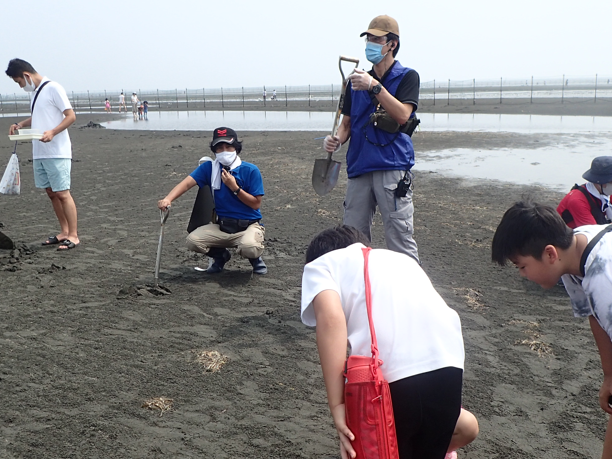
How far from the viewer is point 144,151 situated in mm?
18703

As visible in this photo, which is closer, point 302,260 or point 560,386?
point 560,386

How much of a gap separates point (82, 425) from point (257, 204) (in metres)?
3.15

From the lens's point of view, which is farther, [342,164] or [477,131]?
[477,131]

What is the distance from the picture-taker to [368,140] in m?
4.79

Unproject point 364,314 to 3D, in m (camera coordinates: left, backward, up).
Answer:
(-0.20, -2.09, -0.29)

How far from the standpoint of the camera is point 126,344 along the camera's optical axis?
488 centimetres

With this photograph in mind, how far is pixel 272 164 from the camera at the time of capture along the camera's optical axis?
15.7 m

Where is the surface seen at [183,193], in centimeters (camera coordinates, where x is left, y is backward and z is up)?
(212, -1058, 61)

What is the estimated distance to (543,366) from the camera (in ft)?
15.0

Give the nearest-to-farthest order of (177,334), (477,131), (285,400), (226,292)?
(285,400), (177,334), (226,292), (477,131)

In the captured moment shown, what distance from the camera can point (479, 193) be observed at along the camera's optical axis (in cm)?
1132

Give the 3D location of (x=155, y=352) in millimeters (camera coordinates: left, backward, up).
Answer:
(1185, -4742, -972)

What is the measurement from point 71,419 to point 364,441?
2.53 meters

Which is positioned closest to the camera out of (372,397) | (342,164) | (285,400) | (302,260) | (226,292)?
(372,397)

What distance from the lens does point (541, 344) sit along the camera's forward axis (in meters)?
4.94

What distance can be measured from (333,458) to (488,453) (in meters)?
0.90

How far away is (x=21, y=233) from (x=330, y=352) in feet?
25.6

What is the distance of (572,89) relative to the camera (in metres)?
68.7

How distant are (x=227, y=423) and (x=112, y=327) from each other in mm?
1905

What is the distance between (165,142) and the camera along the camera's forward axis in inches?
843

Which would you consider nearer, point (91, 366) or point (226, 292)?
point (91, 366)

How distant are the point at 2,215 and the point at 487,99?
1791 inches
